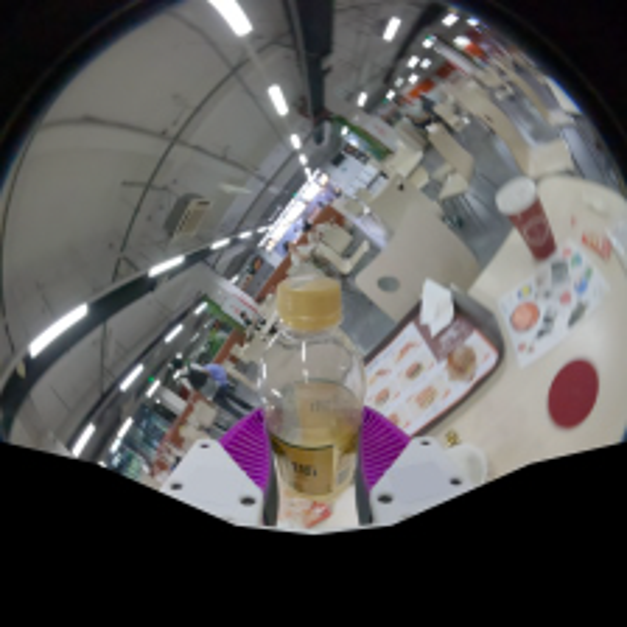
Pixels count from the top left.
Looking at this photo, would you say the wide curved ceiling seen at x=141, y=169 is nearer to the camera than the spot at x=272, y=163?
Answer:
yes
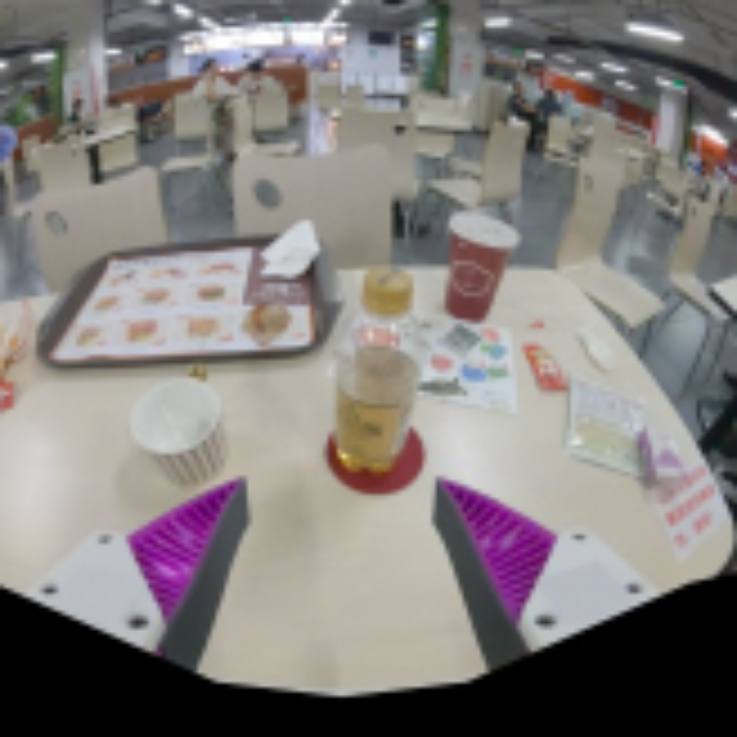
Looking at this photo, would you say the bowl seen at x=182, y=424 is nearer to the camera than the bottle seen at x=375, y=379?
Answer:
no
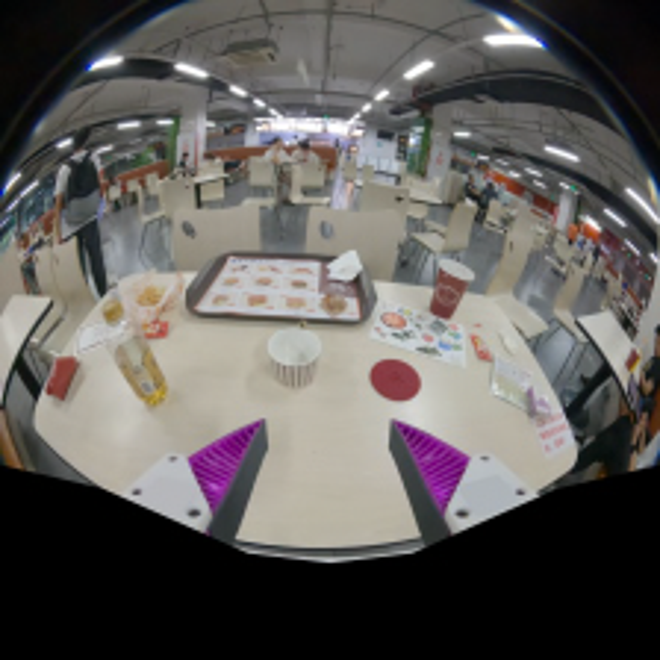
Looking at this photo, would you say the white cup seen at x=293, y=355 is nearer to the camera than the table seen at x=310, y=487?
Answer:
no
